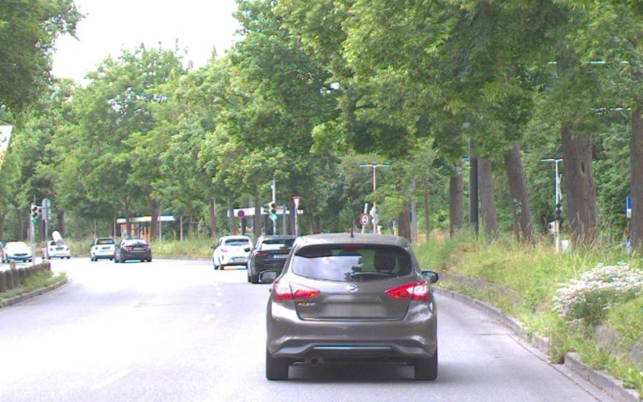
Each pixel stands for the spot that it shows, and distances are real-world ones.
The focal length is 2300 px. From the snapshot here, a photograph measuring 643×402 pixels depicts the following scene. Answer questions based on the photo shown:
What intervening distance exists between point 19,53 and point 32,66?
0.45 m

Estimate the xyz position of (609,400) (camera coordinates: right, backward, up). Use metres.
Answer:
(2.70, -21.50, -1.85)

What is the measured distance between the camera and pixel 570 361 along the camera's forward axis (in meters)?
26.7

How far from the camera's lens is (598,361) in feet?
81.1

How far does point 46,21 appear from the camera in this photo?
5441cm

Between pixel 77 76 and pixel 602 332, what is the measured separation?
1595 inches

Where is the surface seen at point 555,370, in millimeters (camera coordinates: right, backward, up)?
(2647, -26046, -1906)

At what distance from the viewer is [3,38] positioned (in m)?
57.3

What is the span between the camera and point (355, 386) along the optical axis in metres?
23.0

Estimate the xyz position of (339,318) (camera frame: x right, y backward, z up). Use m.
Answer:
(0.18, -22.57, -1.14)

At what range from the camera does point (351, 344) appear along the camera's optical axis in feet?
73.6

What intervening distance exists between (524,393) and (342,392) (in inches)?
69.9

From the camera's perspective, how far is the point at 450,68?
4079 cm

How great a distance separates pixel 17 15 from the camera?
2141 inches

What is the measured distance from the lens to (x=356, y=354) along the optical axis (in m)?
22.4

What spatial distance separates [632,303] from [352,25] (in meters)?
19.6
